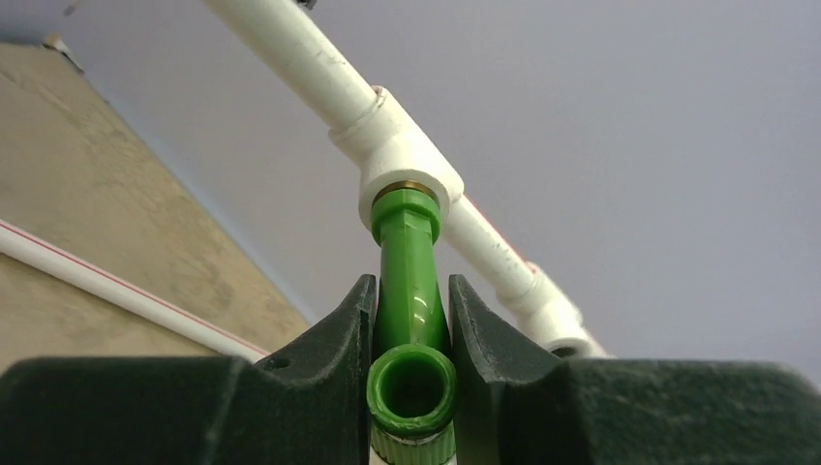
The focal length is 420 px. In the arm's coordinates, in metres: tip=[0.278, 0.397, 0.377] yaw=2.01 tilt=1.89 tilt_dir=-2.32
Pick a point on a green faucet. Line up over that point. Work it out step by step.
Green faucet: pixel (407, 247)
Where the gripper would land: (413, 282)
Error right in the image ~ -0.012 m
Error up in the image ~ -0.003 m
Image right, in the arm's axes = (cos(yaw), sin(yaw)) = (cos(2.01), sin(2.01)) = (-0.425, 0.905)
Image up, in the arm's axes = (-sin(yaw), cos(yaw)) = (-0.905, -0.425)
Move = error right * image right + error up * image up = -0.012 * (-0.425, 0.905) + (-0.003) * (-0.905, -0.425) = (0.008, -0.010) m
Goal = tip + move = (0.278, 0.397) + (0.008, -0.010) = (0.286, 0.387) m
Length of the move = sqrt(0.008**2 + (-0.010)**2) = 0.013 m
Lined up already (within 0.02 m)? 0.013 < 0.02, so yes
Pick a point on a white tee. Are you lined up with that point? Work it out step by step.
White tee: pixel (405, 160)
Where the gripper would land: (413, 282)
Error right in the image ~ -0.028 m
Error up in the image ~ 0.039 m
Image right, in the arm's axes = (cos(yaw), sin(yaw)) = (cos(2.01), sin(2.01)) = (-0.425, 0.905)
Image up, in the arm's axes = (-sin(yaw), cos(yaw)) = (-0.905, -0.425)
Move = error right * image right + error up * image up = -0.028 * (-0.425, 0.905) + 0.039 * (-0.905, -0.425) = (-0.023, -0.042) m
Goal = tip + move = (0.278, 0.397) + (-0.023, -0.042) = (0.255, 0.355) m
Length of the move = sqrt((-0.023)**2 + (-0.042)**2) = 0.048 m
Lined up (within 0.02 m)? 0.048 >= 0.02, so no
